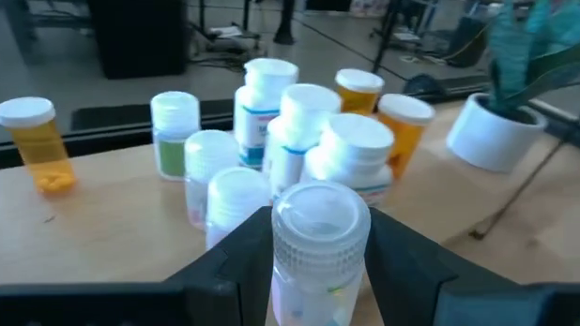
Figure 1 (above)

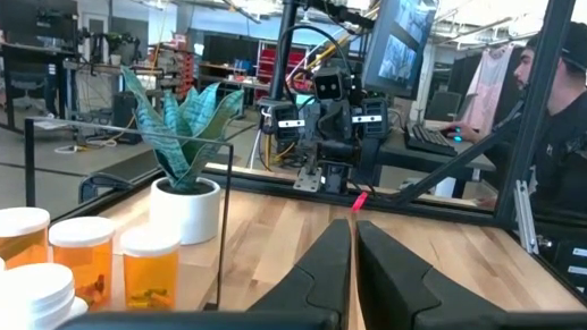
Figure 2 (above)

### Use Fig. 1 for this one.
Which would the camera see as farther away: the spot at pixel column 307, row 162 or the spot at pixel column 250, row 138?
the spot at pixel column 250, row 138

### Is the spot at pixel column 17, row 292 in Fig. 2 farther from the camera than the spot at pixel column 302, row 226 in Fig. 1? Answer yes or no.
yes

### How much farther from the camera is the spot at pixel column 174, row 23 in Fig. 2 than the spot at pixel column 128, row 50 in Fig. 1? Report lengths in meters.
1.4 meters

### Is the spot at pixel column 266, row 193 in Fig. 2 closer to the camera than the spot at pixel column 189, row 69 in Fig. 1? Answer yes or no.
yes

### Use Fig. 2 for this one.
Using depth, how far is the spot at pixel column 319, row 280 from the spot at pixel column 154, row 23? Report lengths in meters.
4.1 meters

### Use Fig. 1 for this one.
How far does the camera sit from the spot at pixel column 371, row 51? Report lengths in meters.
3.8 meters

